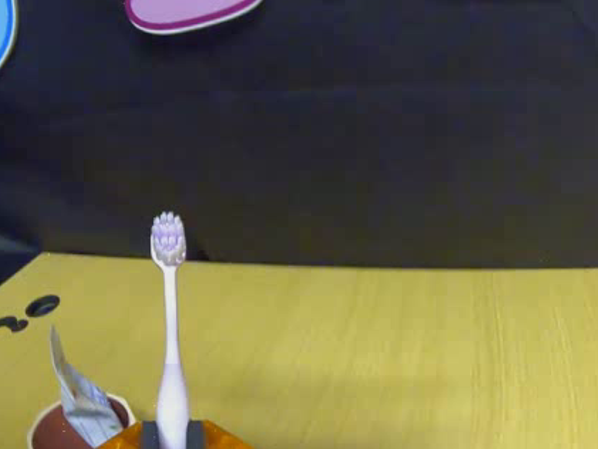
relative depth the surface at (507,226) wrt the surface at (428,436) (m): 0.11
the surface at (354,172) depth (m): 0.42
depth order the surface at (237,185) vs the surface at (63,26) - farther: surface at (237,185)
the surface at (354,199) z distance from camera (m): 0.44
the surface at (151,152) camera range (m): 0.45
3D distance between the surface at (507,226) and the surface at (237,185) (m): 0.28
